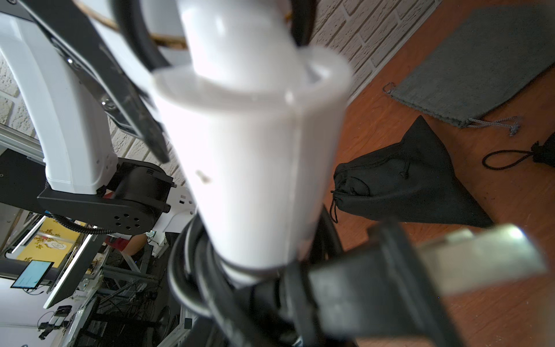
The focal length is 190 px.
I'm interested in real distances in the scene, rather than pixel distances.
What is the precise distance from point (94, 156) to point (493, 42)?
2.233 feet

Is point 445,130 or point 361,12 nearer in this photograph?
point 445,130

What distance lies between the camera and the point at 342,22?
57.5 cm

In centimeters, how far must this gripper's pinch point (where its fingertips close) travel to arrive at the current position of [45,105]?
25.2

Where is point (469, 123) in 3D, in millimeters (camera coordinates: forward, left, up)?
(344, -357, 77)

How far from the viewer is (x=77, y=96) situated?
0.186 metres

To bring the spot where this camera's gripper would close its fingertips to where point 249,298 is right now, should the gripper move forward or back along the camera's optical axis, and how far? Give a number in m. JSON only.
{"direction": "back", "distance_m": 0.036}

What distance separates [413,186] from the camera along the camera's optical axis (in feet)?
1.009

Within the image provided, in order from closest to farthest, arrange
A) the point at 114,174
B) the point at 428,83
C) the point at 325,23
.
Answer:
the point at 114,174 → the point at 428,83 → the point at 325,23

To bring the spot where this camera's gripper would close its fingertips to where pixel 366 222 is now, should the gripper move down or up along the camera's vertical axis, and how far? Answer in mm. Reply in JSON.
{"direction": "down", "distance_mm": 49}

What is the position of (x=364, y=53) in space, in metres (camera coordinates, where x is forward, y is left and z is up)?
(0.623, -0.310, 0.349)

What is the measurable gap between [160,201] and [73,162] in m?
0.109

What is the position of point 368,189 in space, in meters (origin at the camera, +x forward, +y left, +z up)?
(0.355, -0.184, -0.032)

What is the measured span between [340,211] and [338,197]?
62mm

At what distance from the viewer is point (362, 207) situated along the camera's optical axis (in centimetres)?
36.6

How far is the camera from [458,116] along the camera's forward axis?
0.354 m

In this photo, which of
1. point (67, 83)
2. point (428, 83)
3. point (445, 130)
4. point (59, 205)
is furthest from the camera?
point (428, 83)

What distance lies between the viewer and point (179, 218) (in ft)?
1.028

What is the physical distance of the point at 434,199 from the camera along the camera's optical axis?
11.81 inches

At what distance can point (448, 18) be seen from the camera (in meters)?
0.463

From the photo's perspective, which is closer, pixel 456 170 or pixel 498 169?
pixel 498 169

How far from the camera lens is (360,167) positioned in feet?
1.257

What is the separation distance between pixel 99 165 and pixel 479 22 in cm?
72.7

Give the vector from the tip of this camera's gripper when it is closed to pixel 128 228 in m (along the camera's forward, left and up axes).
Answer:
(0.188, 0.202, -0.028)

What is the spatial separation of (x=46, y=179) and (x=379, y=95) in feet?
2.148

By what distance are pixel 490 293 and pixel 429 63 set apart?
426mm

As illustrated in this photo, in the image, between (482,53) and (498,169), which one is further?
(482,53)
